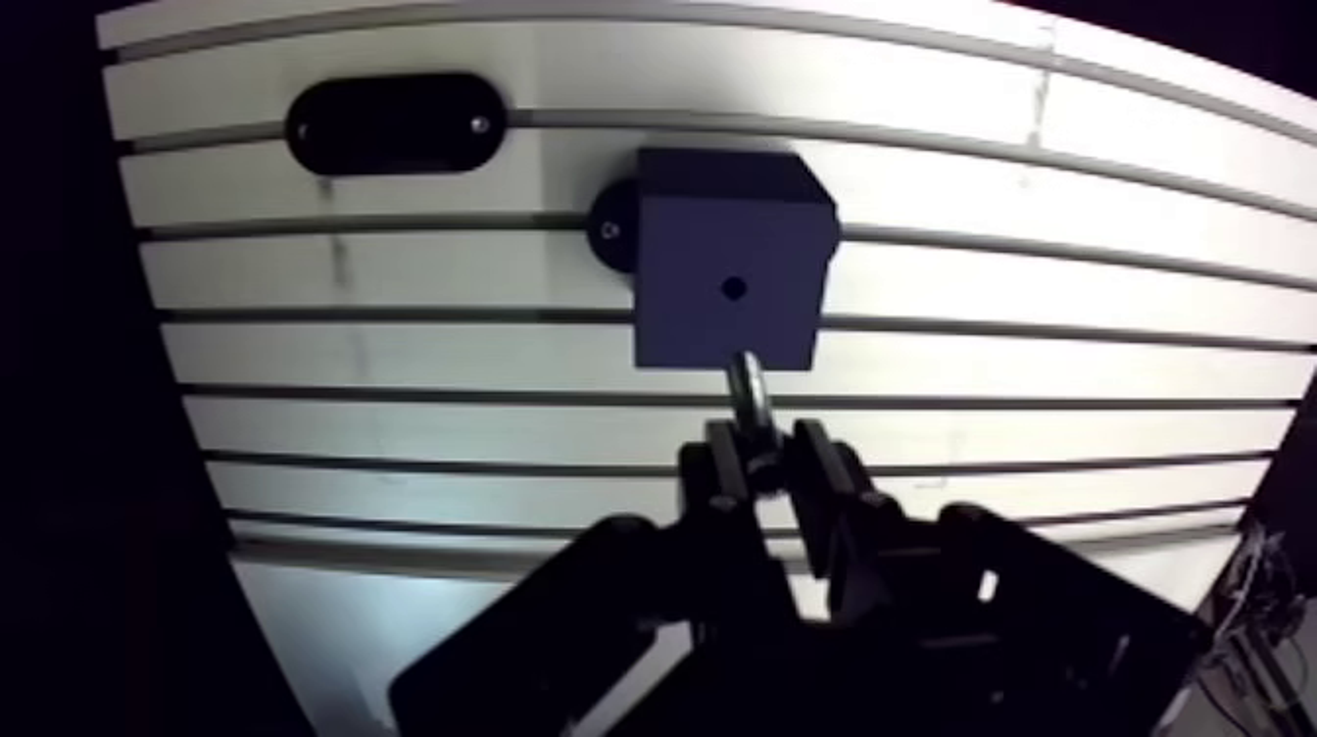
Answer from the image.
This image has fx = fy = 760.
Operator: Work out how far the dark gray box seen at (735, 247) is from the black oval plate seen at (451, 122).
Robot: Approx. 13.6 cm.
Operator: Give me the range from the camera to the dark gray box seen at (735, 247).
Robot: Approx. 28.0 cm.
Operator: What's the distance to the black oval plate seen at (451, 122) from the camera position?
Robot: Approx. 30.9 cm.
